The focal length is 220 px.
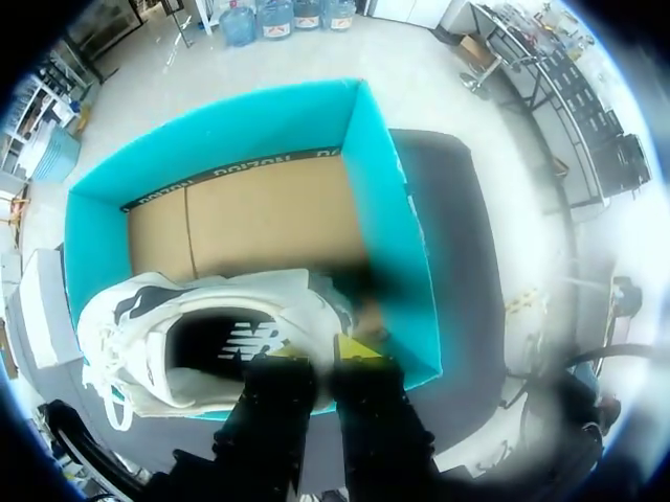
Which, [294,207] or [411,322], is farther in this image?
[294,207]

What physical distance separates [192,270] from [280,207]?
162 mm

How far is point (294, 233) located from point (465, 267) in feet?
0.937

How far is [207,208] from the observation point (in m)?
0.289

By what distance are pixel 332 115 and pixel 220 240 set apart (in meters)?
0.223

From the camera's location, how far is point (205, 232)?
28.8cm

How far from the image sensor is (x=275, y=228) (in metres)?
0.298

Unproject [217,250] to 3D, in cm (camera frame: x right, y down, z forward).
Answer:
(-15.9, -0.4, 28.9)

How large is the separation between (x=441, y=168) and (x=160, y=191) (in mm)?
473

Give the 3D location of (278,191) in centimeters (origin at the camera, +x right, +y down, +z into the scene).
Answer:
(-7.0, -8.7, 29.9)

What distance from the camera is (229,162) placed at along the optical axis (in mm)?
269

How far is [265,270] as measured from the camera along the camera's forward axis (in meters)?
0.294

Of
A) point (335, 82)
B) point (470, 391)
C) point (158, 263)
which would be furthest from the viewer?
point (470, 391)

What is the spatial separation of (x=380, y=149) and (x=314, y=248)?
0.532ft

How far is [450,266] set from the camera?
0.322 meters

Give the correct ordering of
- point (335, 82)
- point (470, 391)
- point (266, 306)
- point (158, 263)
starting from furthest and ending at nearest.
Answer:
point (470, 391) > point (158, 263) > point (335, 82) > point (266, 306)

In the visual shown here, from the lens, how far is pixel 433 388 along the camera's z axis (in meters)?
0.309

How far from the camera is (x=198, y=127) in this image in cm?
17.3

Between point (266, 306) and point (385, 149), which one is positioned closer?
point (266, 306)

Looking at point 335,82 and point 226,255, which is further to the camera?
point 226,255

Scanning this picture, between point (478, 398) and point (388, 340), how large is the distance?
0.324 metres

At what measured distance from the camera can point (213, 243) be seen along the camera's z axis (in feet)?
0.946

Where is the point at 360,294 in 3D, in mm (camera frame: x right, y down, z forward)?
(45, 57, 301)
